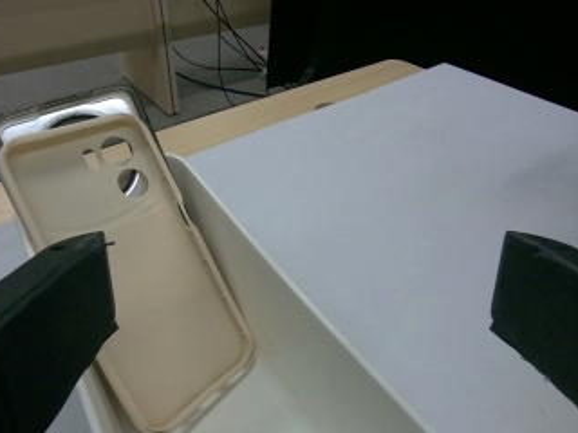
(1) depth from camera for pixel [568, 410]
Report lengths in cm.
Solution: 24.5
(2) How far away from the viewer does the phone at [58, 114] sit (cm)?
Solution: 21.0
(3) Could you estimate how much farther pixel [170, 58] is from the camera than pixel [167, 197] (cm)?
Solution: 140.1
